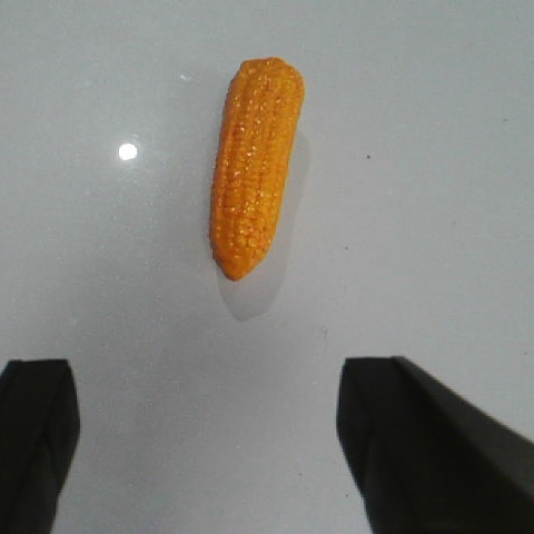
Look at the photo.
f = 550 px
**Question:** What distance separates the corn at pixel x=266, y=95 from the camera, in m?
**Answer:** ~0.319 meters.

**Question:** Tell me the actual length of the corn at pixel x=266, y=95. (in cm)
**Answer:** ~13.4 centimeters.

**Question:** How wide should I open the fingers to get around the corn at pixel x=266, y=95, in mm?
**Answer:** ~41 millimeters.

